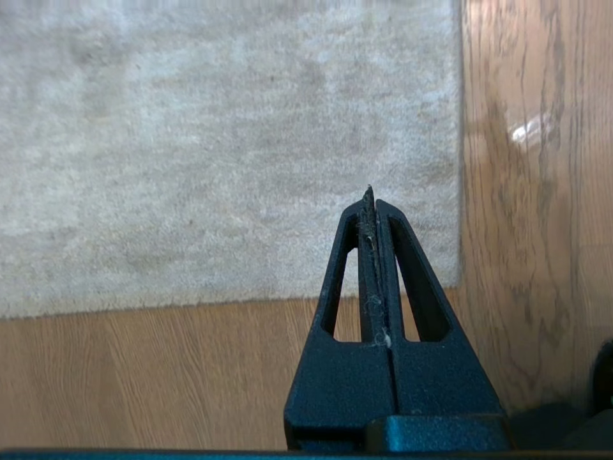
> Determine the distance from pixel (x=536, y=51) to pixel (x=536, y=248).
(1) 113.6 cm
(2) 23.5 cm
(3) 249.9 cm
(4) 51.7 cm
2
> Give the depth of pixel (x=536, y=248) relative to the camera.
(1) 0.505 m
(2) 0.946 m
1
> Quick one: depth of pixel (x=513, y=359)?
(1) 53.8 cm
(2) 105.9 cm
1
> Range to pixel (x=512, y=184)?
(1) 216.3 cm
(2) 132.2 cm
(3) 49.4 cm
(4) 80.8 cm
3
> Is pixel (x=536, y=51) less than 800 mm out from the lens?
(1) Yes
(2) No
1
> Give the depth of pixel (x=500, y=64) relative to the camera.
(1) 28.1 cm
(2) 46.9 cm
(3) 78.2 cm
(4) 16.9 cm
2
